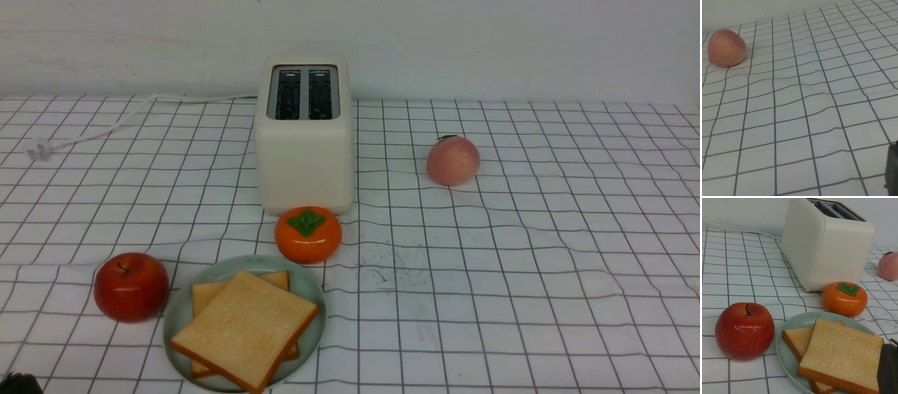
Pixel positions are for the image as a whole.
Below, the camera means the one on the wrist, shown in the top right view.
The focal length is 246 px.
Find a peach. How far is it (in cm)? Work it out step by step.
Position in the image: (726, 48)
Opposite edges: (707, 48), (746, 48)
Size in pixels = 746 − 707 = 39 px
Real size ≈ 7.6 cm
Distance from the camera = focal length × real size / size in pixels = 246 × 7.6 / 39 = 47.9 cm
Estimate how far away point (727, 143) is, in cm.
35.0
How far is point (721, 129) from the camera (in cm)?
37.5
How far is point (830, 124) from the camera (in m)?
0.342
